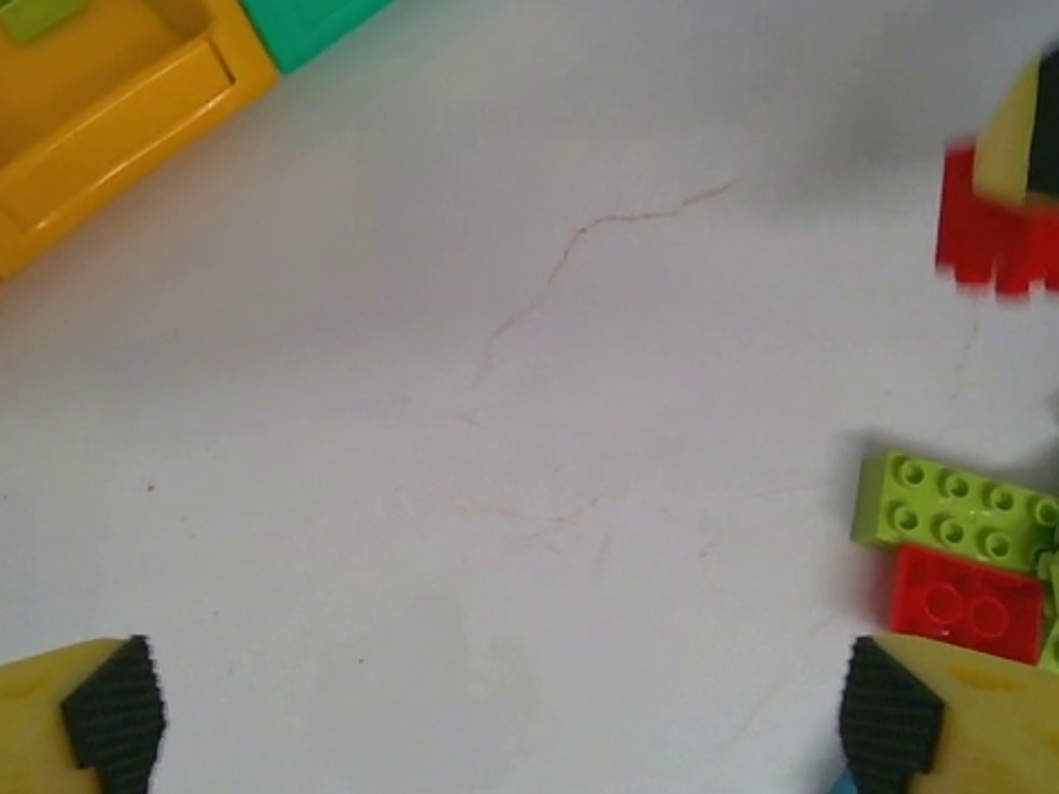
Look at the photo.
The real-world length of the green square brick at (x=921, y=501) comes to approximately 0.066 meters.
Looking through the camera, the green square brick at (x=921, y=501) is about 0.301 meters away.
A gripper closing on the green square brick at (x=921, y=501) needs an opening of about 0.029 meters.
